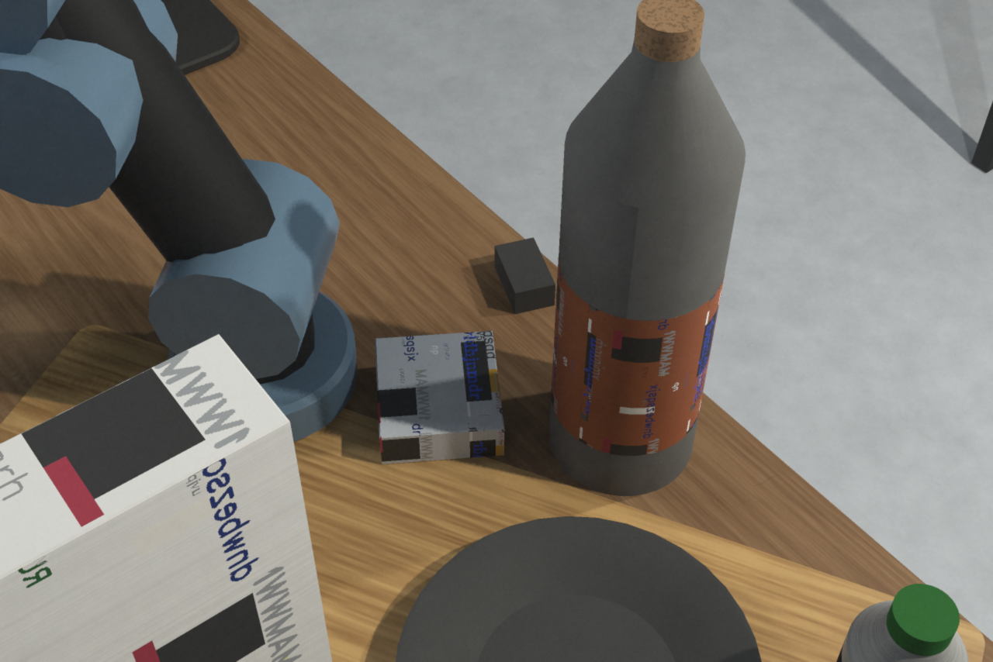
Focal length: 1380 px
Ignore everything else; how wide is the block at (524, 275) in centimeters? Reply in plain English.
From the image, the width of the block at (524, 275) is estimated at 3.2 cm.
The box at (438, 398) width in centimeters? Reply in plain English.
The physical width of the box at (438, 398) comes out to 7.4 cm.
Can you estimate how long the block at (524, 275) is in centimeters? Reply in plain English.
The overall length of the block at (524, 275) works out to 5.0 cm.
